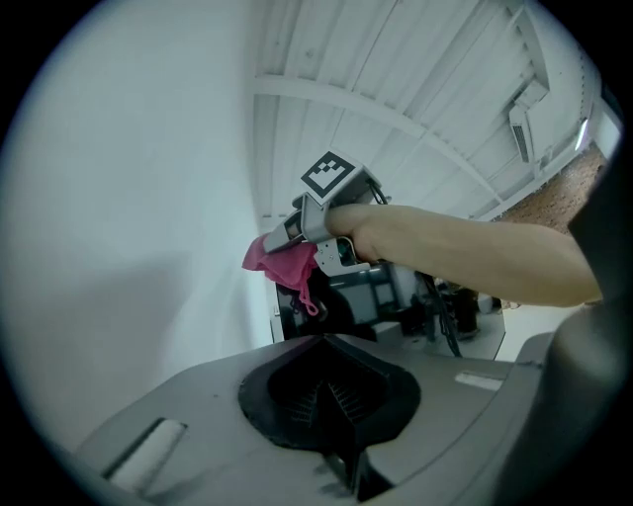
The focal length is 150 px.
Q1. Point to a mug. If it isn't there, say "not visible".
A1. not visible

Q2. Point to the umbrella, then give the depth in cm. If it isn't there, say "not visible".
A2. not visible

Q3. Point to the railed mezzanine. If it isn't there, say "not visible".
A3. not visible

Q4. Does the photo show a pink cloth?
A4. Yes

